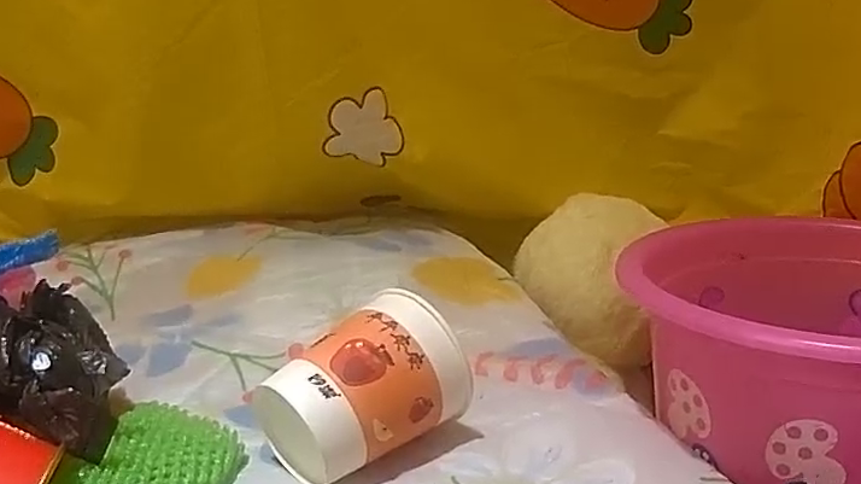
| the orange-print cup_width | 6.2 cm |
| longest extent of the orange-print cup | 9.6 cm |
| farthest of the orange-print cup and the pink bucket | the orange-print cup |
